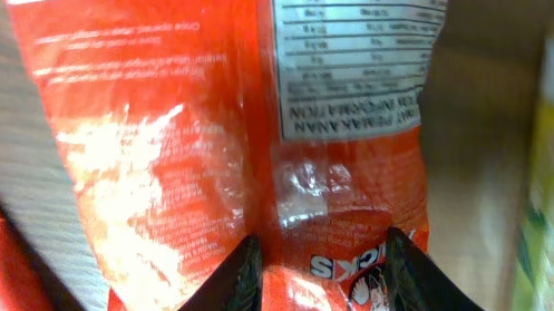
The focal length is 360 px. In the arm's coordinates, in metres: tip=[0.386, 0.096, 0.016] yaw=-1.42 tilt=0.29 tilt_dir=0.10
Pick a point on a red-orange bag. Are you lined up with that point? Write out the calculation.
Red-orange bag: pixel (7, 305)
Going straight down, the gripper lands at: (313, 259)
Error right in the picture ≈ -0.095 m
Error up in the picture ≈ -0.023 m
Picture right, in the arm's axes = (cos(yaw), sin(yaw)) = (cos(-1.42), sin(-1.42)) = (0.150, -0.989)
Picture up, in the arm's axes = (-sin(yaw), cos(yaw)) = (0.989, 0.150)
Move = error right × picture right + error up × picture up = -0.095 × (0.150, -0.989) + (-0.023) × (0.989, 0.150) = (-0.037, 0.091) m
New position = tip + move = (0.386, 0.096) + (-0.037, 0.091) = (0.349, 0.187) m
Length of the move = √((-0.037)² + 0.091²) = 0.098 m
Lined up (within 0.02 m)? 0.098 ≥ 0.02, so no
